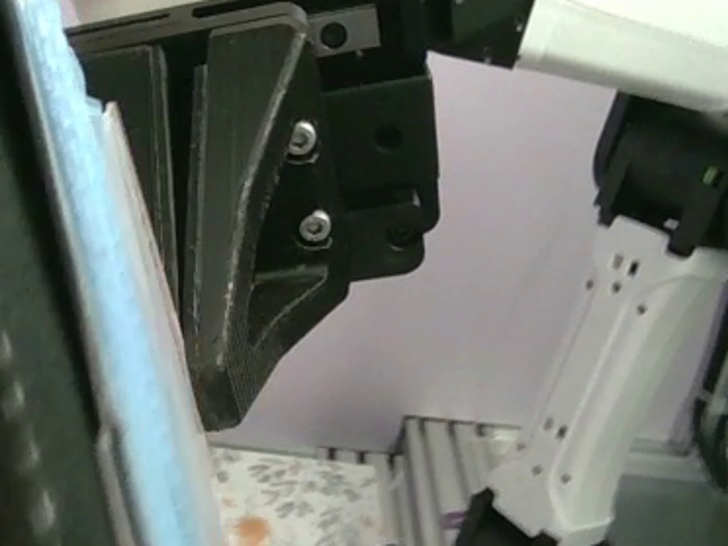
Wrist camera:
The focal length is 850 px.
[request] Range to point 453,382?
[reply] approximately 0.884m
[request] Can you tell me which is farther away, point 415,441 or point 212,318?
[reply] point 415,441
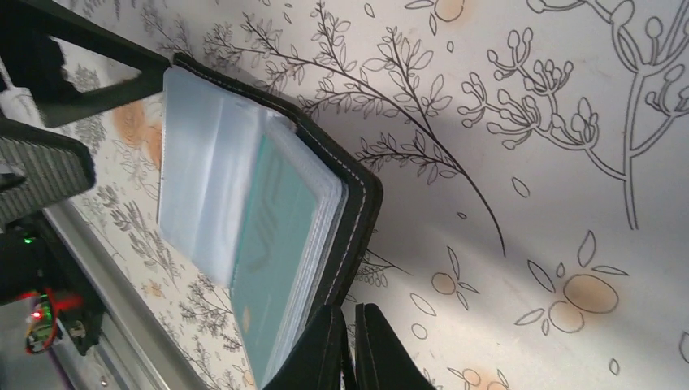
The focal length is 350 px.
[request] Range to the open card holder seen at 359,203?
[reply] approximately 0.091m
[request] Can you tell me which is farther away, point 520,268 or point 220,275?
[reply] point 220,275
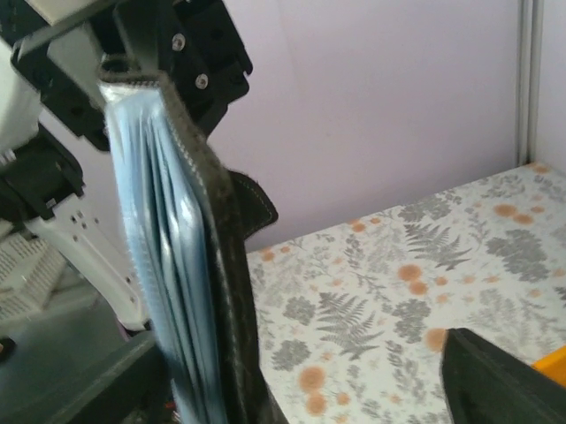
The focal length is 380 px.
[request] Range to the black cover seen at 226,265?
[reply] approximately 0.066m
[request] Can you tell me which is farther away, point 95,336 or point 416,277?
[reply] point 95,336
